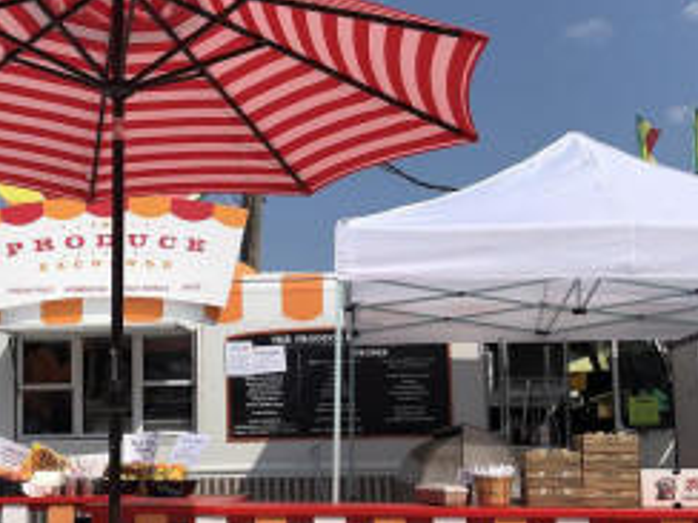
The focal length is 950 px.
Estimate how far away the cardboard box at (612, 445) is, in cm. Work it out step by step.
Edges: (577, 443), (639, 445)
True span: about 24.5 cm
Span in the image = sqrt((639 - 577)^2 + (445 - 443)^2) = 62 px
Distance = focal length * true span / span in the image = 950 * 24.5 / 62 = 375.4 cm
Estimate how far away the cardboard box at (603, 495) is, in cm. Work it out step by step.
Edges: (573, 499), (640, 496)
True span: about 26.1 cm
Span in the image = sqrt((640 - 573)^2 + (499 - 496)^2) = 67 px
Distance = focal length * true span / span in the image = 950 * 26.1 / 67 = 370.1 cm
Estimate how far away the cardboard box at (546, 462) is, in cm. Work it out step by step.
Edges: (520, 462), (580, 462)
True span: about 24.0 cm
Span in the image = 580 - 520 = 60 px
Distance = focal length * true span / span in the image = 950 * 24.0 / 60 = 380.0 cm
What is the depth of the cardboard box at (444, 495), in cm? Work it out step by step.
Edges: (413, 493), (469, 496)
True span: about 22.2 cm
Span in the image = sqrt((469 - 413)^2 + (496 - 493)^2) = 56 px
Distance = focal length * true span / span in the image = 950 * 22.2 / 56 = 376.6 cm
